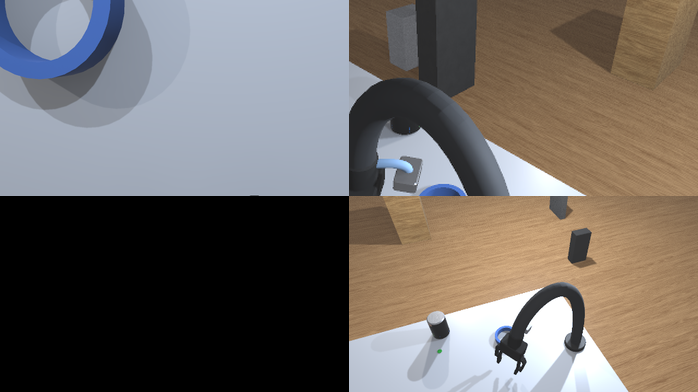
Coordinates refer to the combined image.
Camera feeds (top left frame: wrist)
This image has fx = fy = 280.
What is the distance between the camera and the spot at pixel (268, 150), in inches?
7.0 in
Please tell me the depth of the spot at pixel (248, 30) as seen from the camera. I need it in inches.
6.7 in
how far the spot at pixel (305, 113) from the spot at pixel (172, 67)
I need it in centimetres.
8.9 cm
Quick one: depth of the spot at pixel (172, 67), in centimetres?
18.0 cm
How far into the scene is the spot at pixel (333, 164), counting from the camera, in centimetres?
17.4 cm
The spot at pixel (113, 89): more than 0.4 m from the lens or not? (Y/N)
N
